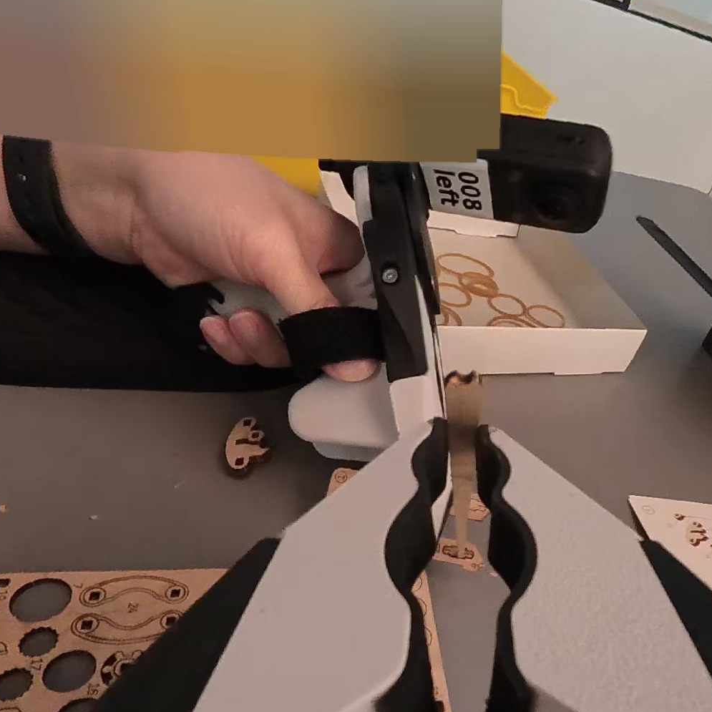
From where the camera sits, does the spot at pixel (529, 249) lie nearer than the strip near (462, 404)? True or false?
false
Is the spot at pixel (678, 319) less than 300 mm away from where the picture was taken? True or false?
false
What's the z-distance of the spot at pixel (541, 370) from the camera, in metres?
0.343 m
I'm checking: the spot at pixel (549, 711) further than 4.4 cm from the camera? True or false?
true
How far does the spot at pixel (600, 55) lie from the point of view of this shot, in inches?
110.9 in
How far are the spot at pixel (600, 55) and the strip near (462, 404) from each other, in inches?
126.6 in
